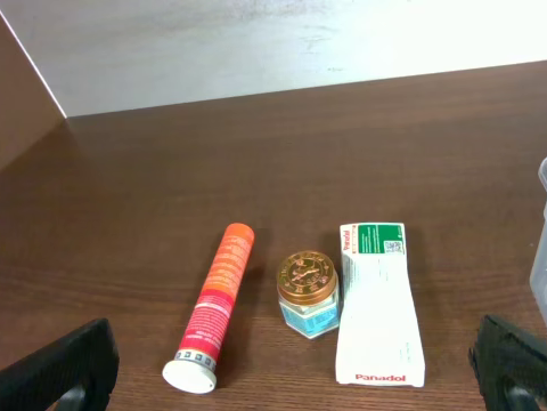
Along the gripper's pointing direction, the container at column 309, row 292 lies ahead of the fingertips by 0.117 m.
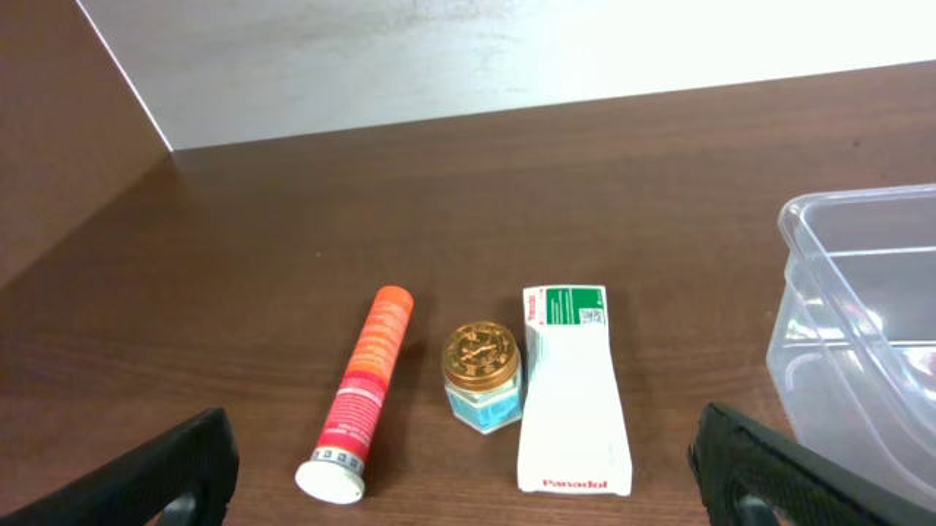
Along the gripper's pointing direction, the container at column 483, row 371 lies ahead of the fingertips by 0.118 m.
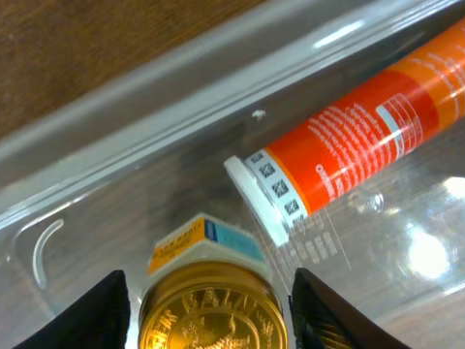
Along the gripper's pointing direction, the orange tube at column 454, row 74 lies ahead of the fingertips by 0.028 m.
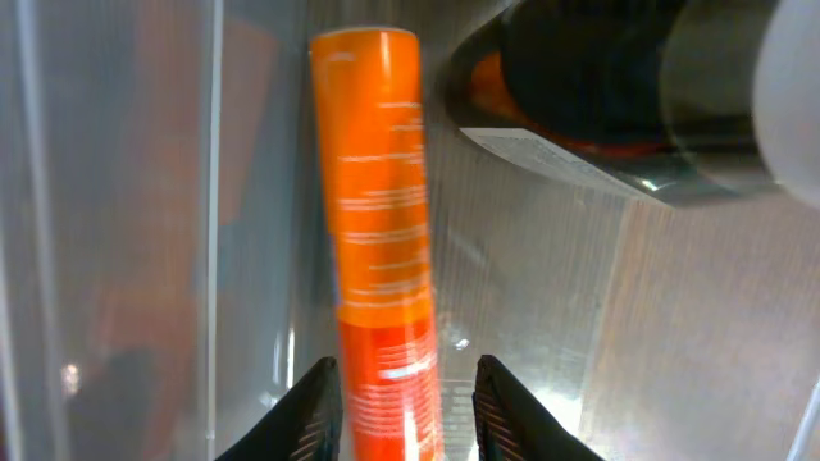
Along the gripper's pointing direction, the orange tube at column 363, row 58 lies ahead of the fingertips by 0.031 m.
